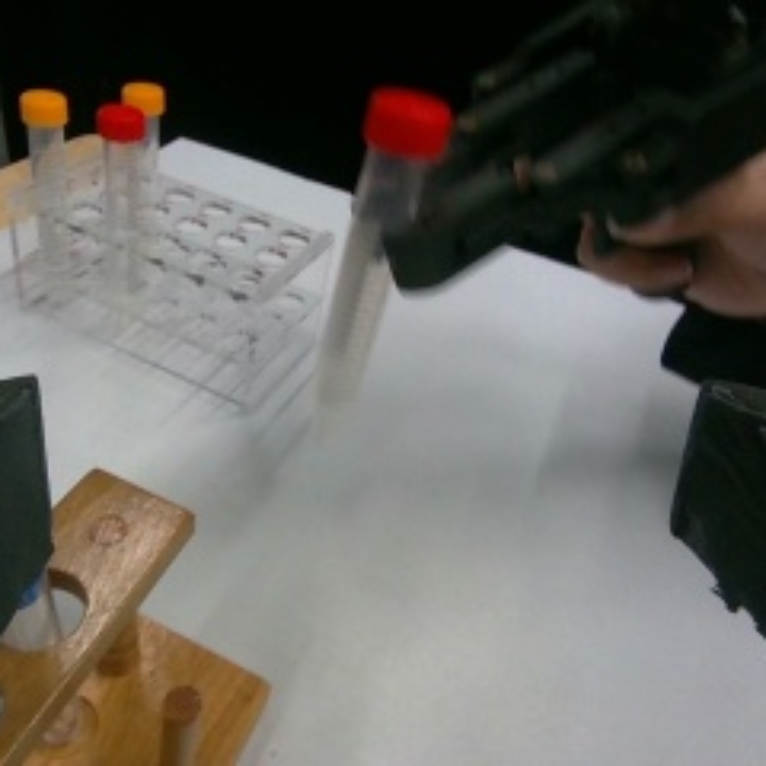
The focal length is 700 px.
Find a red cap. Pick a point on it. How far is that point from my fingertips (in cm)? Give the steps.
Where the fingertips would meet: at (355, 429), depth ≈ 11.4 cm
Red cap: at (406, 126), depth ≈ 17.4 cm
Ahead = object depth - fingertip depth = 17.4 - 11.4 = 6.0 cm
Right of the fingertips ≈ 1.8 cm
Down from the fingertips ≈ -7.3 cm
Total distance = √(ahead² + right² + down²) = √(6.0² + 1.8² + (-7.3)²) = 9.6 cm
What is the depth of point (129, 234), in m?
0.345
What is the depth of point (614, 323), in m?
0.477
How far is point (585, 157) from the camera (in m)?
0.187
